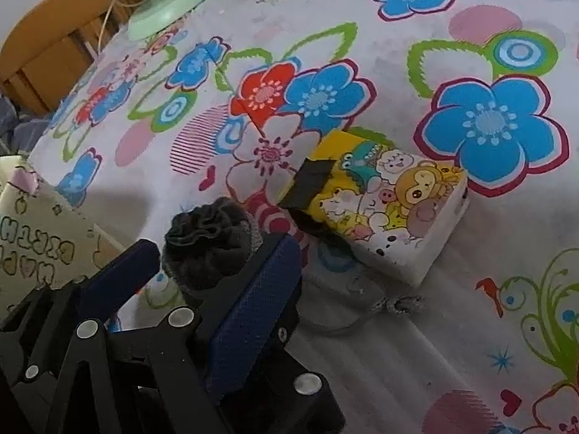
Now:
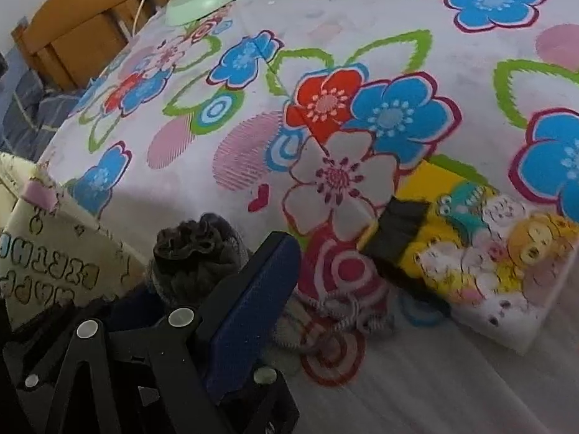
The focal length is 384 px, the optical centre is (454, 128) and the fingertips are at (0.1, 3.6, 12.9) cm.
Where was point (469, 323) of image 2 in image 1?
[365, 259]
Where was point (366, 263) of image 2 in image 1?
[290, 220]
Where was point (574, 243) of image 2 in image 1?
[455, 185]
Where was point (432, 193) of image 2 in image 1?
[338, 152]
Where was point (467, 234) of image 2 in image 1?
[363, 182]
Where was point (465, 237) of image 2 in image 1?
[362, 185]
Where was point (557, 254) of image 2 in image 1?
[438, 194]
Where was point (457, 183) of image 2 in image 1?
[359, 143]
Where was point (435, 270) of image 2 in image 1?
[334, 213]
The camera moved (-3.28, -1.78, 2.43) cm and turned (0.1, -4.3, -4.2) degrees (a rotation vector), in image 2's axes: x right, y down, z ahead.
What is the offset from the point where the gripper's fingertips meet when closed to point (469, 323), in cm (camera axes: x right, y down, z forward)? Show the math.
Same point in image 1: (365, 259)
Lens distortion: too large to triangulate
Depth ≈ 12.3 cm
Right of the camera ≈ 0.5 cm
Down from the camera ≈ 6.9 cm
Offset = (right, down, depth) - fingertips = (0.5, 6.9, 12.3) - (0.1, 3.6, 12.9) = (0.4, 3.3, -0.6) cm
Would closing now pinch that exact spot? no
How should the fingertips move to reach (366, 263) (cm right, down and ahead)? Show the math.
Same point in image 1: (290, 220)
Lens distortion: large, but it has little effect on this depth
Without the rotation = (290, 220) rotated by (-0.1, 4.3, 4.2) degrees = (317, 207)
Parallax in y = 207 - 263 = -56 px
Pixels from centre = 207 - 128 = 79 px
Depth = (focal length × move down - pixels from centre × move ahead) / parallax = (384 × (-1.78) - 79 × 2.43) / (-56) = (-683.52 - 191.97) / (-56) = -875.49 / (-56) = 15.6 cm
Right of the camera ≈ -3.8 cm
Down from the camera ≈ 5.9 cm
Offset = (right, down, depth) - fingertips = (-3.8, 5.9, 15.6) - (0.1, 3.6, 12.9) = (-3.9, 2.3, 2.7) cm
Would closing now pinch that exact spot? no
